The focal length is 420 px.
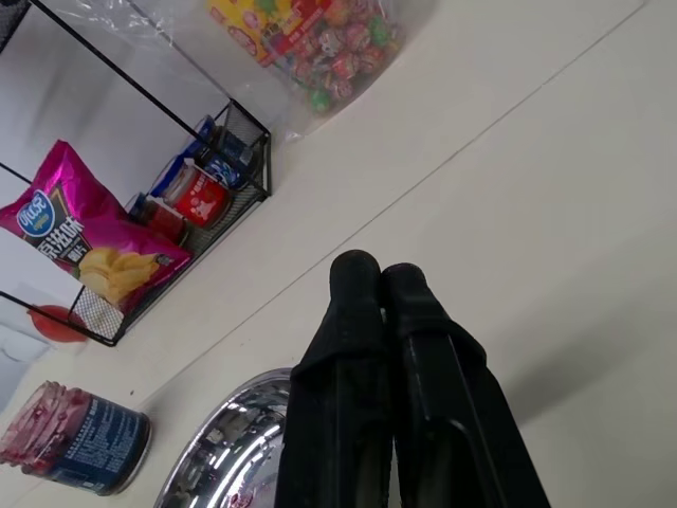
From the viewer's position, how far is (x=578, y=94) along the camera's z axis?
8.03 inches

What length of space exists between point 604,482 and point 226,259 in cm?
36.2

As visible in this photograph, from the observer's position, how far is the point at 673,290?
0.12 meters

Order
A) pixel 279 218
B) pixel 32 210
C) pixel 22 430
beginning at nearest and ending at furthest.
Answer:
1. pixel 22 430
2. pixel 279 218
3. pixel 32 210

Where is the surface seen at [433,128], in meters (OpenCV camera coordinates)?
(0.068, -0.087, 0.285)

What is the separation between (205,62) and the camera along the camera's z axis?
1.531 ft

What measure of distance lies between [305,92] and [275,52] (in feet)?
0.17

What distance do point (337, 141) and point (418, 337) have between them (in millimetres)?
348

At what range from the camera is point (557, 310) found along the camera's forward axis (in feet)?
0.47

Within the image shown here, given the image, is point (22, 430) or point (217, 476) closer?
point (217, 476)

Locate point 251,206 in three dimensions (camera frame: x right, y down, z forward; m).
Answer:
(-0.089, -0.051, 0.449)

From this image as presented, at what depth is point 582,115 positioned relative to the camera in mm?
194

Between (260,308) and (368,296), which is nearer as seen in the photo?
(368,296)

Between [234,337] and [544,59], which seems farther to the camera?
[234,337]

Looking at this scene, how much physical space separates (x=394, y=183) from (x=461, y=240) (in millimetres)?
90

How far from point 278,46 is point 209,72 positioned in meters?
0.14

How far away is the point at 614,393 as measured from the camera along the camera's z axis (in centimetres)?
11.9

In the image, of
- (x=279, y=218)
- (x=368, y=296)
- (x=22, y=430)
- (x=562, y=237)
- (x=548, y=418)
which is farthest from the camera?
(x=279, y=218)

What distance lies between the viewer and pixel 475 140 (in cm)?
24.2

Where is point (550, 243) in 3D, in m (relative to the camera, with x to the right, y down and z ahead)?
(0.086, -0.004, 0.163)

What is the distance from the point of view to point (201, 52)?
1.497 ft

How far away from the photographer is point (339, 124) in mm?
420

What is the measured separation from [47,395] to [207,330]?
118mm
